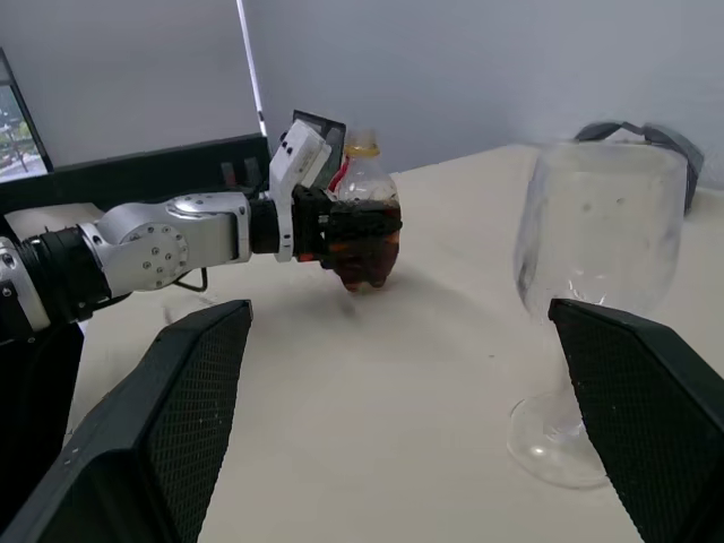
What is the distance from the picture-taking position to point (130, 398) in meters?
0.061

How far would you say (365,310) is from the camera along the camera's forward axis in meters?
0.423

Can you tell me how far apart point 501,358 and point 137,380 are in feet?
1.044

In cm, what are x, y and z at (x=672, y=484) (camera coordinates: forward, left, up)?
(6.5, -4.6, -3.1)

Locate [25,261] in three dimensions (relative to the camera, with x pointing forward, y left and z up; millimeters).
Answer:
(293, 227, 6)

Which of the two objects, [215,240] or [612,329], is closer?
[612,329]

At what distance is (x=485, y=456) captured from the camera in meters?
0.270

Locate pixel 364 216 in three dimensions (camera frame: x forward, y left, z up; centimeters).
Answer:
(39.8, -0.3, 4.9)

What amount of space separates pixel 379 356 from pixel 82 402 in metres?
0.244

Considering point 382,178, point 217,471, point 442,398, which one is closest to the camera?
point 217,471

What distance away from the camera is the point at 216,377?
79 mm

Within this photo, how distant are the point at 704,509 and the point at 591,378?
28mm

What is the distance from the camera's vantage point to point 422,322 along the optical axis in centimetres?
39.5

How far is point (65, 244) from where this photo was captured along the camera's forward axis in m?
0.308

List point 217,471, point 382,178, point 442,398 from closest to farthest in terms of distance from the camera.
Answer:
1. point 217,471
2. point 442,398
3. point 382,178

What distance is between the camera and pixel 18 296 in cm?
28.9

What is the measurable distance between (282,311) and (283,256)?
0.070 m

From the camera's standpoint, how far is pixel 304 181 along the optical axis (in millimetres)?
374

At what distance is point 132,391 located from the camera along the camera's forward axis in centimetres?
6.3

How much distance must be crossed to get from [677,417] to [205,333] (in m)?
0.074

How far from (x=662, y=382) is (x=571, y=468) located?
22.7 cm

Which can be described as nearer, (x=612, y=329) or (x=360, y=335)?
(x=612, y=329)
